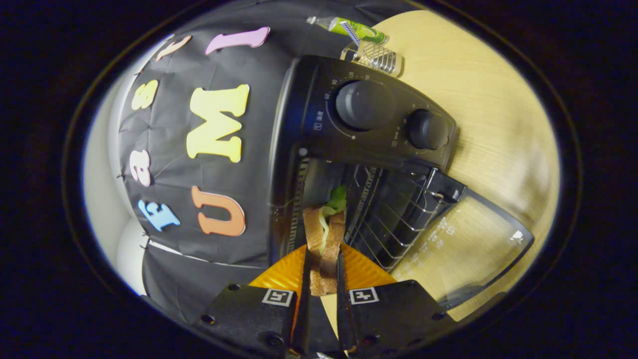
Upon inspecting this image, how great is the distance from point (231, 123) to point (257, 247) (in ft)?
2.352

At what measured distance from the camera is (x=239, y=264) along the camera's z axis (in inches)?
30.81

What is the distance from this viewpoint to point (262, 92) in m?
0.502

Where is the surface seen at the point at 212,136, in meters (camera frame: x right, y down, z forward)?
(-0.467, -0.218, 0.529)

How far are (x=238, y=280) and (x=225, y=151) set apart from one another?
89.6 centimetres

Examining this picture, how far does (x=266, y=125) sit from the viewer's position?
1.846 feet

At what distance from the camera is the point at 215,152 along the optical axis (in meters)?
0.561

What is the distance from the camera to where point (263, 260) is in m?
0.794

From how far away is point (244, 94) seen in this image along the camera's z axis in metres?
0.493

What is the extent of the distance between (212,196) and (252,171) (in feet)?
0.899

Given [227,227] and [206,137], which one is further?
[227,227]

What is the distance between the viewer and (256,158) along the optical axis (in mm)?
604

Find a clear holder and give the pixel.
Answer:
[374,57]

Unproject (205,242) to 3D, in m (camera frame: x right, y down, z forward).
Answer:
(-0.720, 0.425, 0.701)

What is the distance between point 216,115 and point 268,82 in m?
0.268

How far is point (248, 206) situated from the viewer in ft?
2.204

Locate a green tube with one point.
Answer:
[356,29]

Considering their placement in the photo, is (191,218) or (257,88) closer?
(257,88)

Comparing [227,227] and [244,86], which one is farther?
[227,227]

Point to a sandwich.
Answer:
(325, 234)
